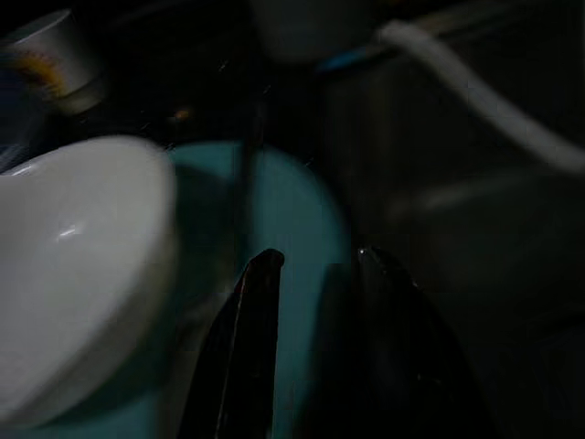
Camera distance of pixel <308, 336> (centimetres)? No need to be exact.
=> Approx. 12 cm
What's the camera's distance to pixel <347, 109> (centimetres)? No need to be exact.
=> Approx. 32 cm
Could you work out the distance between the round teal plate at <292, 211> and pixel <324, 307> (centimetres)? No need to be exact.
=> Approx. 6 cm
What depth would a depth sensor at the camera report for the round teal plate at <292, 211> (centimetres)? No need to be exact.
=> Approx. 18 cm
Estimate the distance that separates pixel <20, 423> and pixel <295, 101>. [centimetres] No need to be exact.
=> Approx. 23 cm
